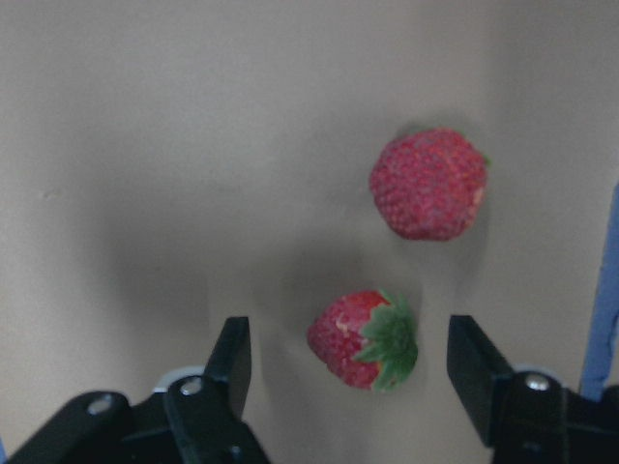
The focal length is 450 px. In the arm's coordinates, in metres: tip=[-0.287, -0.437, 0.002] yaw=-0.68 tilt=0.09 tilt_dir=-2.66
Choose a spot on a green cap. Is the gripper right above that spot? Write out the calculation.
Green cap: at (392, 335)
Where the gripper would land: (349, 339)
Offset right in the picture: about 0.012 m
Offset up in the picture: about 0.014 m
Picture right, in the arm's axes = (cos(yaw), sin(yaw)) = (cos(-0.68), sin(-0.68)) = (0.778, -0.629)
Picture up, in the arm's axes = (-sin(yaw), cos(yaw)) = (0.629, 0.778)
Move = offset right * picture right + offset up * picture up = 0.012 * (0.778, -0.629) + 0.014 * (0.629, 0.778) = (0.018, 0.003) m
Goal = tip + move = (-0.287, -0.437) + (0.018, 0.003) = (-0.269, -0.434) m
Distance to move = sqrt(0.018^2 + 0.003^2) = 0.018 m
Lined up (within 0.02 m)? 0.018 < 0.02, so yes
